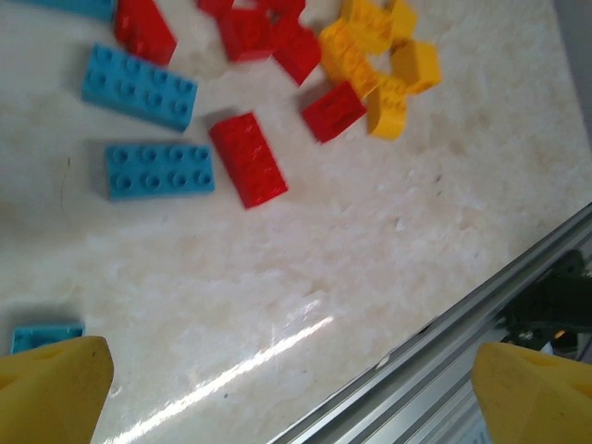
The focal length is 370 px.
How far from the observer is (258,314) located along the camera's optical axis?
0.27m

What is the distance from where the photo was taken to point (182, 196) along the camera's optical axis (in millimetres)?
248

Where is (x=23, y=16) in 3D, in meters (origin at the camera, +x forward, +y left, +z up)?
(0.212, 0.156, 0.123)

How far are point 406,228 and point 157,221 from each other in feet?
0.76

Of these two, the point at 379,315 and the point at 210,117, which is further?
the point at 379,315

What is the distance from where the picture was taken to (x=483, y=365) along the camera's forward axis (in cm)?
9.0

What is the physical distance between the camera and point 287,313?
0.916 feet

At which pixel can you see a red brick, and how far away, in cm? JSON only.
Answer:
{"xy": [248, 159], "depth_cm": 25.5}

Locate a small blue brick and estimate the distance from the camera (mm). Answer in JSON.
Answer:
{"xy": [46, 335], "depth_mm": 188}

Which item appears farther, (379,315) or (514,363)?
(379,315)

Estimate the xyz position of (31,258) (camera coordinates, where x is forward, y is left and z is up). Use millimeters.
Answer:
(202, 145, -19)

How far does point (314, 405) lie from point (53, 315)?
194 millimetres

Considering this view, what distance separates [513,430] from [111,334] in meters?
0.21

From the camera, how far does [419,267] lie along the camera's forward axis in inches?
14.03

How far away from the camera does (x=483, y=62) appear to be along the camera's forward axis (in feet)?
1.47

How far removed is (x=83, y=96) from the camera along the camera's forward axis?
0.702 ft

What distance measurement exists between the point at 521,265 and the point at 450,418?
21.3 cm

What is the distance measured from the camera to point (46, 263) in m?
0.21

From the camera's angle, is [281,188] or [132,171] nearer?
[132,171]
